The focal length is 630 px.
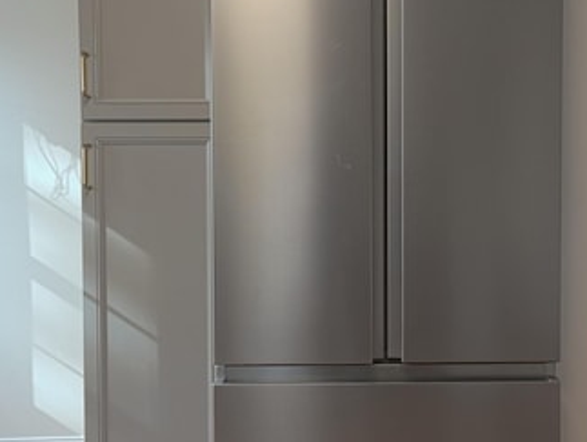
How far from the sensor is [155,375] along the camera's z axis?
1.94 meters

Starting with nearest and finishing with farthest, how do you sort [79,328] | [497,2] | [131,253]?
[497,2] → [131,253] → [79,328]

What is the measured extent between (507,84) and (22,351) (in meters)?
2.11

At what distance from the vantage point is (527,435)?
4.92ft

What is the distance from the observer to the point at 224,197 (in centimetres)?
158

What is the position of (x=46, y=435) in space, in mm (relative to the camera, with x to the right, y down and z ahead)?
(-951, 839, 2616)

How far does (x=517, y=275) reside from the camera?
1.49m

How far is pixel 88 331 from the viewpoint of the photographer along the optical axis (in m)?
1.96

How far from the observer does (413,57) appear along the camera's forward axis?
1.50m

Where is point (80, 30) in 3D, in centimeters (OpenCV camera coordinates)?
(-61, -56, 193)

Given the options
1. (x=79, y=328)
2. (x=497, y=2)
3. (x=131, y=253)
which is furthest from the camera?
(x=79, y=328)

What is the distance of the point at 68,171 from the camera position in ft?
8.38

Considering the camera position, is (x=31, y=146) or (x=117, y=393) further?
(x=31, y=146)

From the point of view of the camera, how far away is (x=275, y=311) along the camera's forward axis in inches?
61.7

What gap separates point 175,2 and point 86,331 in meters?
1.00

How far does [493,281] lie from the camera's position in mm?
1504

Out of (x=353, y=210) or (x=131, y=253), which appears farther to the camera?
(x=131, y=253)

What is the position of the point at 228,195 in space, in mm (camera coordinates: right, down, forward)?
(-154, -63, 1575)

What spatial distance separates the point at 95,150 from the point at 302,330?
0.86m

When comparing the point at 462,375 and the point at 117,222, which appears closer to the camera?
the point at 462,375

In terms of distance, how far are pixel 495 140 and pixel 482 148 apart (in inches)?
1.4

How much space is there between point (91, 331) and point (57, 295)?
2.31ft

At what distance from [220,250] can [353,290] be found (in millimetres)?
341
